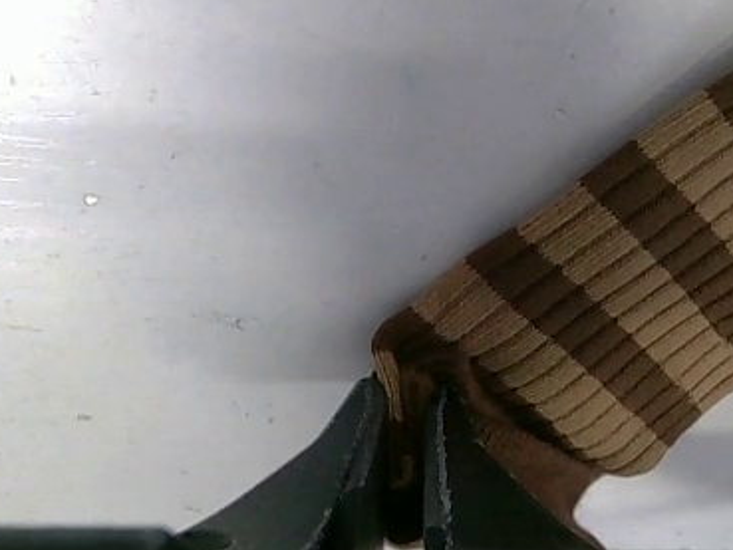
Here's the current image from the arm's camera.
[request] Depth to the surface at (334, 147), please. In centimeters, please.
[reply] About 12.2 centimeters.
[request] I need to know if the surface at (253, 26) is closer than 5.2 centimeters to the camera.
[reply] No.
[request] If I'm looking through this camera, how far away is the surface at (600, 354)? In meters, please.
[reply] About 0.149 meters.
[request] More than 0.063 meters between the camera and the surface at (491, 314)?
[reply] Yes.
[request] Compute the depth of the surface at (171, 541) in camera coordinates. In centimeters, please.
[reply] About 3.6 centimeters.
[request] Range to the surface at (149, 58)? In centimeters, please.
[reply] About 10.9 centimeters.
